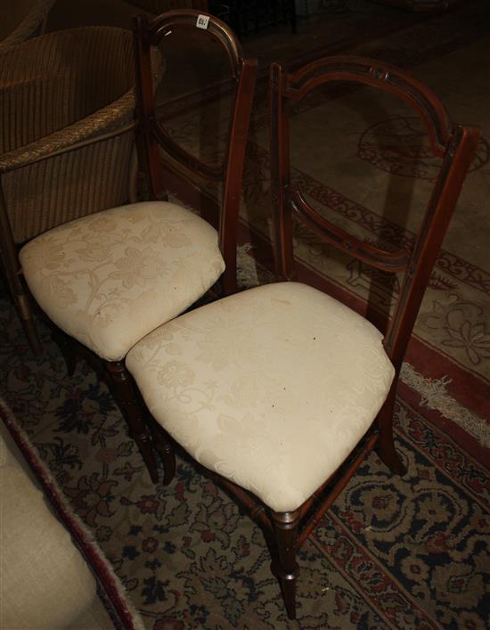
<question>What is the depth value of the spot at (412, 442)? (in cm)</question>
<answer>About 195.7 centimeters</answer>
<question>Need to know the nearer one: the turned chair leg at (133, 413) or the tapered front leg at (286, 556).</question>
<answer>The tapered front leg</answer>
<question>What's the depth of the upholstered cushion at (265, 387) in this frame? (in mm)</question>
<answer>About 1524 millimeters</answer>
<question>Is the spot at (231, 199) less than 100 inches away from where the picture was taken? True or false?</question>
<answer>True</answer>
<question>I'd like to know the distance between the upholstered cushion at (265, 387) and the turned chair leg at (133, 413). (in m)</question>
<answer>About 0.374 meters</answer>
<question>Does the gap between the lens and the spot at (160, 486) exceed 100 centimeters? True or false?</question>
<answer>True</answer>
